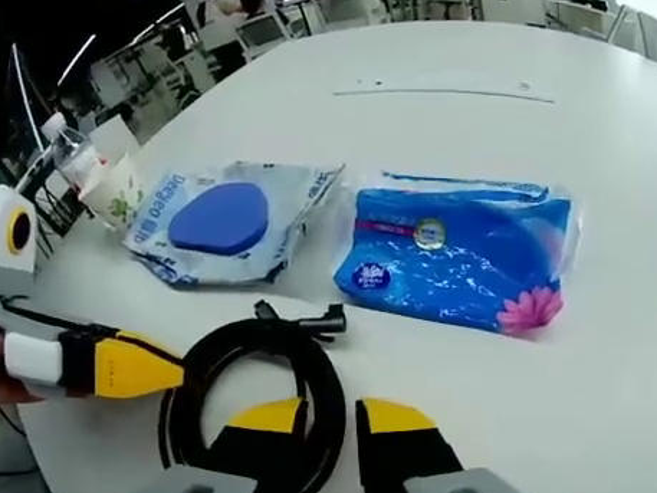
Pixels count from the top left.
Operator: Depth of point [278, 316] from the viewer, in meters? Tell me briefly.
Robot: Looking through the camera, point [278, 316] is about 0.172 m away.
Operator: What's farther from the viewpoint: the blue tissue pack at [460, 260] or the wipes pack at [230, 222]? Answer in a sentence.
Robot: Comparing the wipes pack at [230, 222] and the blue tissue pack at [460, 260], the more distant object is the wipes pack.
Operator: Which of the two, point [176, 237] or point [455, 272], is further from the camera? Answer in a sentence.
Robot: Out of point [176, 237] and point [455, 272], the one further from the camera is point [176, 237].
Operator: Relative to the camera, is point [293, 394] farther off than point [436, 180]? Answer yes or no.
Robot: No.
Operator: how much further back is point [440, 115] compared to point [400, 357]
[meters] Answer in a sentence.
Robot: Behind point [400, 357], at a greater camera distance, sits point [440, 115], by 0.137 m.
